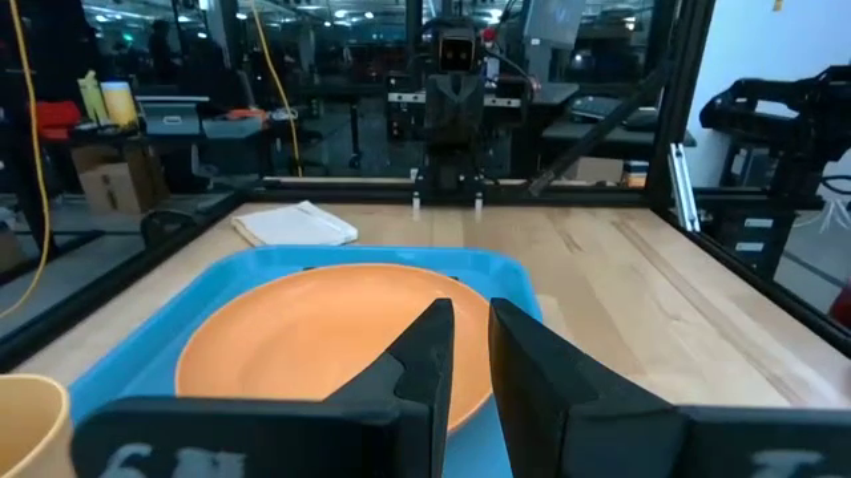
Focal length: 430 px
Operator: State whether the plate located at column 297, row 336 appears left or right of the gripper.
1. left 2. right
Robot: 1.
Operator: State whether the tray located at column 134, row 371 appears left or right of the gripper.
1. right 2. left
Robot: 2.
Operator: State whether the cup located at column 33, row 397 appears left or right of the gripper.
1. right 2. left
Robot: 2.
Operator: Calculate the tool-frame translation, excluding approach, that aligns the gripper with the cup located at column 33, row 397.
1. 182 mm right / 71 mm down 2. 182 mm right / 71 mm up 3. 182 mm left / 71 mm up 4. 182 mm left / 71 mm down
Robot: 4.
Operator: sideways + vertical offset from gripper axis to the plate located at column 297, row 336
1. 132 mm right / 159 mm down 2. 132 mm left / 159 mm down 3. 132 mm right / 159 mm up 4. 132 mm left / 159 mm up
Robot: 2.
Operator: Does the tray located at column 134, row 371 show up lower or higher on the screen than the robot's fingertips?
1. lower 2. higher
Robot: 1.
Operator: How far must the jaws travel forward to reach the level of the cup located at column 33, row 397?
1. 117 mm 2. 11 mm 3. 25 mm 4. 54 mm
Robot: 4.
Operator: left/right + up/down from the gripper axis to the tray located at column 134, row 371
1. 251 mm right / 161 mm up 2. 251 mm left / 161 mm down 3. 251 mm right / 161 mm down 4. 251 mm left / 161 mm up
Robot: 2.
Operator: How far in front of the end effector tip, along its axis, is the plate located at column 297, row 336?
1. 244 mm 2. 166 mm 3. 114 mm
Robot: 1.
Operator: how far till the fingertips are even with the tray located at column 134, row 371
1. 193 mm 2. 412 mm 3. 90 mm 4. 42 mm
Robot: 1.
